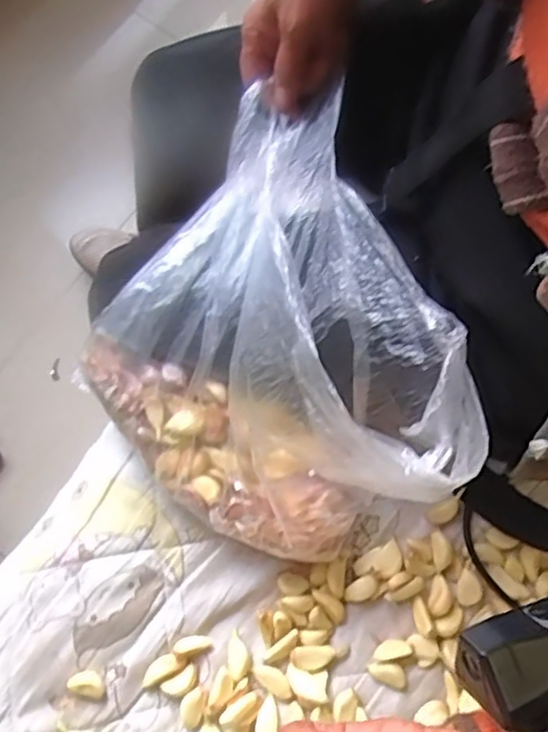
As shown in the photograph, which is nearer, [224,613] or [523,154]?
[523,154]

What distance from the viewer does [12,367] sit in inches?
37.32

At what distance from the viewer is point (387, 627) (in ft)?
1.456

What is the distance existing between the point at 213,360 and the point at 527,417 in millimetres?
196

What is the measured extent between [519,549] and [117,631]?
11.13 inches

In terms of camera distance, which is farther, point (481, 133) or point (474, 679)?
point (481, 133)

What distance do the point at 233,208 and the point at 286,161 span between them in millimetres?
50

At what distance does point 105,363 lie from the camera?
17.14 inches

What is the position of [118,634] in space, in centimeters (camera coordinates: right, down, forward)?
(-10.5, 18.0, 43.9)

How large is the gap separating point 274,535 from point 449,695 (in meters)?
0.162

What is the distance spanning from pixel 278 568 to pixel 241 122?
30.5cm

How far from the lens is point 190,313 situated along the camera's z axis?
42.1 cm

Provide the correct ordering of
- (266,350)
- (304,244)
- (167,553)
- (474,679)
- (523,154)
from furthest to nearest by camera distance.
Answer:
(167,553) → (304,244) → (266,350) → (523,154) → (474,679)

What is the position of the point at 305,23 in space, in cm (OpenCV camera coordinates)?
(2.0, -21.9, 39.2)

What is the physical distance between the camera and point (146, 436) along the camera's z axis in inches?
16.87

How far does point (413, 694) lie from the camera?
431 millimetres

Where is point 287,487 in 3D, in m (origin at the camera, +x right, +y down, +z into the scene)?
(0.009, 0.077, 0.413)

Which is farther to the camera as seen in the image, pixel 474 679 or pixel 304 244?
pixel 304 244

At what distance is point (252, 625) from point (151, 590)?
2.90 inches

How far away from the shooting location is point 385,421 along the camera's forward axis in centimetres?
38.0

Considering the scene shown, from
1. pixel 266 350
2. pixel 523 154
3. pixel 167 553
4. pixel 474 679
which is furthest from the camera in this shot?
pixel 167 553

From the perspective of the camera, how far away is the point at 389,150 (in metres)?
0.459

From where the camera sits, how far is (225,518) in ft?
1.364
